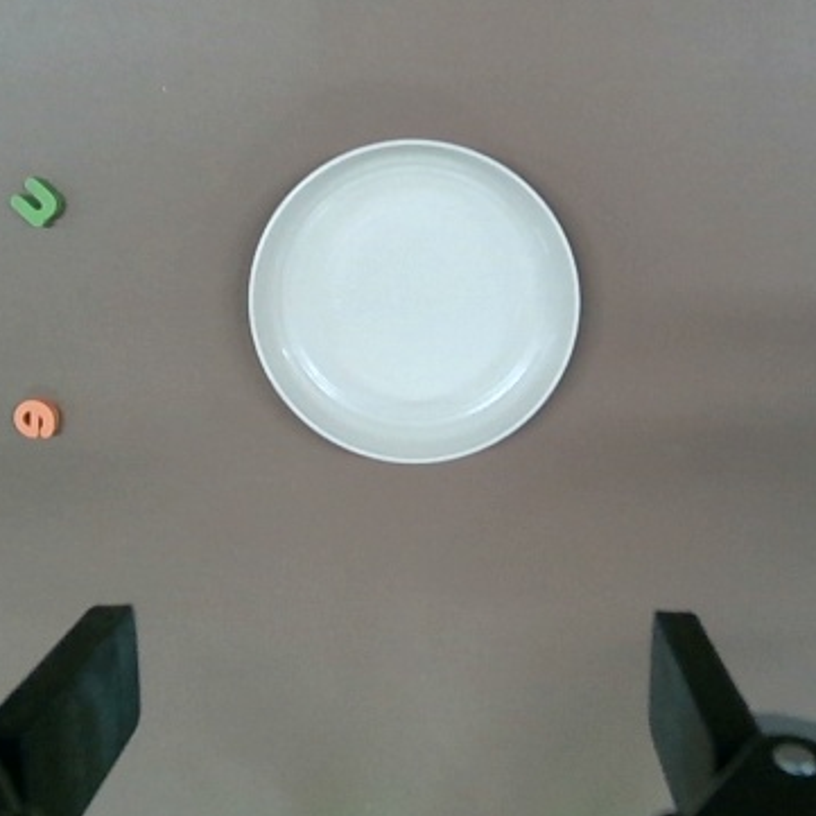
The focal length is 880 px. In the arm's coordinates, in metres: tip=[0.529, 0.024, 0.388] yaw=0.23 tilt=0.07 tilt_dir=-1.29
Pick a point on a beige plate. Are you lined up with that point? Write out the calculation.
Beige plate: at (414, 299)
Spot straight below the gripper: (433, 291)
Error right in the image ≈ -0.011 m
Error up in the image ≈ -0.005 m
Image right, in the arm's axes = (cos(yaw), sin(yaw)) = (cos(0.23), sin(0.23)) = (0.974, 0.228)
Image up, in the arm's axes = (-sin(yaw), cos(yaw)) = (-0.228, 0.974)
Move = error right × image right + error up × image up = -0.011 × (0.974, 0.228) + (-0.005) × (-0.228, 0.974) = (-0.010, -0.007) m
Goal = tip + move = (0.529, 0.024) + (-0.010, -0.007) = (0.519, 0.017) m
Length of the move = √((-0.010)² + (-0.007)²) = 0.012 m
Lined up (within 0.02 m)? 0.012 < 0.02, so yes
